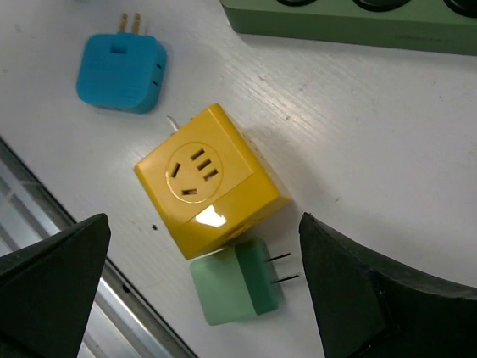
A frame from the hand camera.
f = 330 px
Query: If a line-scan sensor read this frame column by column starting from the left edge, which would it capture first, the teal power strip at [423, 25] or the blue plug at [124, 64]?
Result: The blue plug
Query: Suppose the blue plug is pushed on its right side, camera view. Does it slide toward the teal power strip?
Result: No
